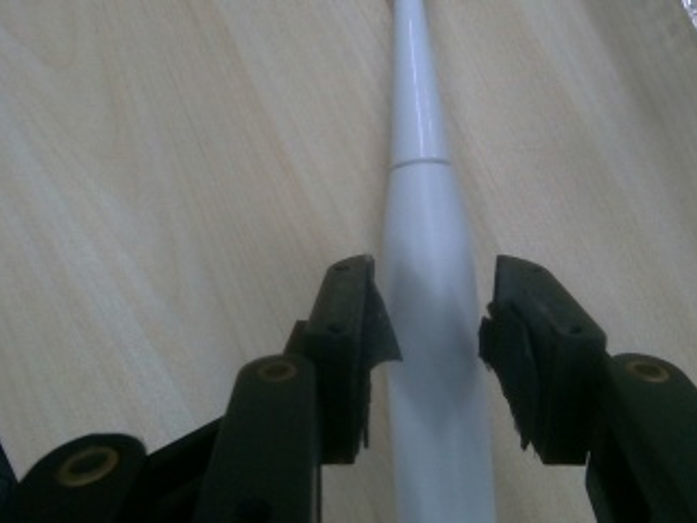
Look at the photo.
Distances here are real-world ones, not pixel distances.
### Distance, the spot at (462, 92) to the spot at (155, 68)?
9.2 cm

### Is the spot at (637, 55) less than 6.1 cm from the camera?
no

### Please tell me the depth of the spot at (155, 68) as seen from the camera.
14.7 cm

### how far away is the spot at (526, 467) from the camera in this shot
13.2 cm

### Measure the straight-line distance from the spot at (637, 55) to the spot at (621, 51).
0.5 cm

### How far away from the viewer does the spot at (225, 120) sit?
14.4 cm

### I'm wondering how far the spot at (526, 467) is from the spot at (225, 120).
13.4 cm

